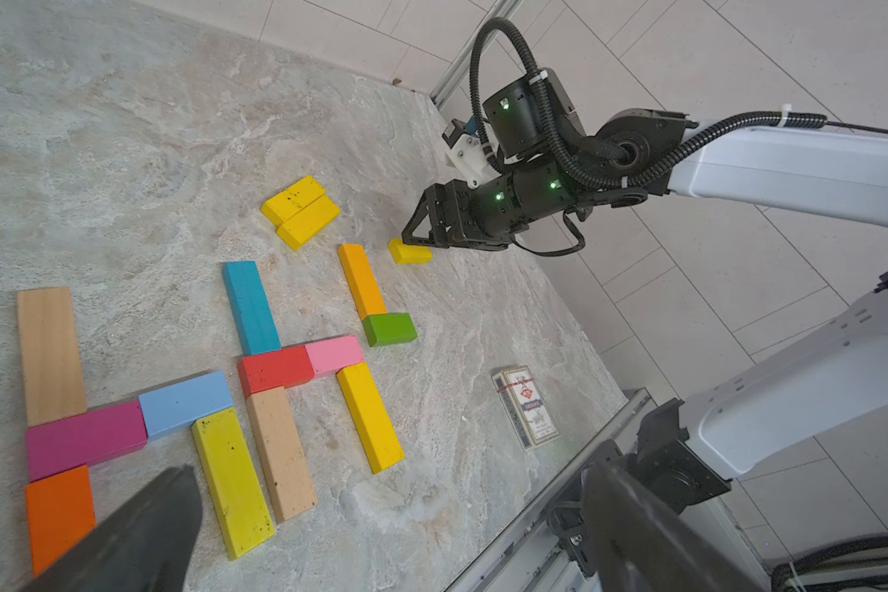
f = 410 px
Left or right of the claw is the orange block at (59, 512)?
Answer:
Left.
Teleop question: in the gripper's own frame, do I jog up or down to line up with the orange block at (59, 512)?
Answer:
Down.
